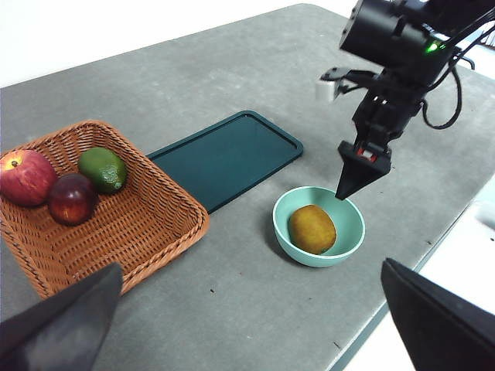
Looking at this photo, which direction (right or left) should the gripper shift to avoid the basket at column 141, row 226?
=> right
State whether the basket at column 141, row 226 lies to the right or left of the red apple at column 28, row 175 as seen in the image.
=> right
Can you tell me which way the gripper should slide sideways to avoid the green fruit at column 98, row 162?
=> right
